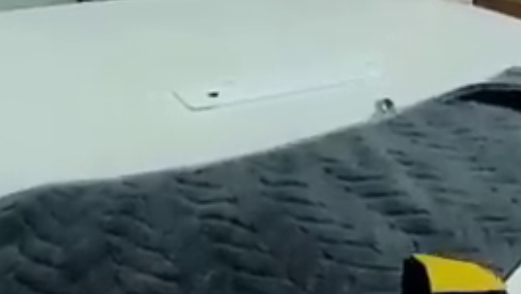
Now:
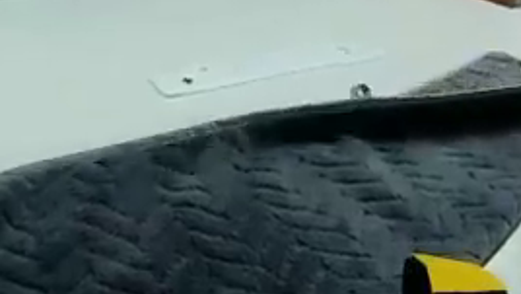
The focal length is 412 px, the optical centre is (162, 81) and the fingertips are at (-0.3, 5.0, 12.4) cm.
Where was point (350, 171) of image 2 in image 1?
[376, 185]
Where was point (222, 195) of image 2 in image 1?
[250, 209]
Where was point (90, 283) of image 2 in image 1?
out of view
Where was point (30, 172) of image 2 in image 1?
[58, 184]
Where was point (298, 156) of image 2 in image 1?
[325, 170]
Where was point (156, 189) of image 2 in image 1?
[184, 203]
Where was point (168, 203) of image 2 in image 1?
[196, 216]
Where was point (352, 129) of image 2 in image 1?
[378, 144]
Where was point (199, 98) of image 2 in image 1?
[225, 111]
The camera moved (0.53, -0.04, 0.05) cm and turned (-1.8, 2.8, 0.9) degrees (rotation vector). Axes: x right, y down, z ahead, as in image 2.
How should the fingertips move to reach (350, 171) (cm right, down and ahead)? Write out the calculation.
Match in image 1: (376, 185)
Lens distortion: too large to triangulate
Depth ≈ 23.0 cm
Right of the camera ≈ 11.5 cm
Down from the camera ≈ 5.5 cm
From the fingertips = (right, down, depth) - fingertips = (11.5, 5.5, 23.0) - (-0.3, 5.0, 12.4) = (11.8, 0.5, 10.6) cm
If I closed now, would that point be between the fingertips? no
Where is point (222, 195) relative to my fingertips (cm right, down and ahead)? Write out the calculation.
Match in image 1: (250, 209)
Lens distortion: small
Corrected for the turn = (250, 209) rotated by (1.8, -2.8, -0.9) degrees = (230, 193)
Disparity in x = 230 - 222 = 8 px, too small to triangulate
Depth ≈ 21.4 cm
Right of the camera ≈ 3.2 cm
Down from the camera ≈ 6.1 cm
From the fingertips = (right, down, depth) - fingertips = (3.2, 6.1, 21.4) - (-0.3, 5.0, 12.4) = (3.5, 1.1, 9.0) cm
If I closed now, would that point be between the fingertips? no
